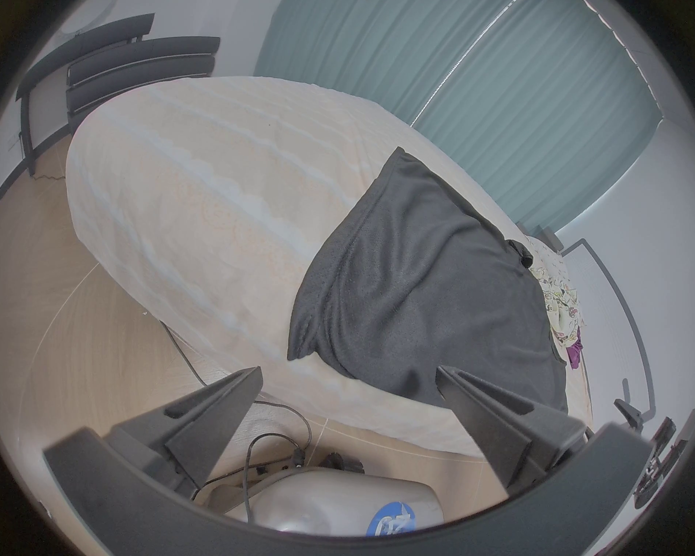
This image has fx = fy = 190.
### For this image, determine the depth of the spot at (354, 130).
Roughly 28.6 centimeters.

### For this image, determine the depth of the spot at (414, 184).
Roughly 25.6 centimeters.

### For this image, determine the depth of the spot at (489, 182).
Roughly 129.8 centimeters.

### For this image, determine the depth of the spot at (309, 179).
Roughly 15.3 centimeters.

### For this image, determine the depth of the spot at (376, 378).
Roughly 11.2 centimeters.

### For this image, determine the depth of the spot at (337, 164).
Roughly 19.3 centimeters.

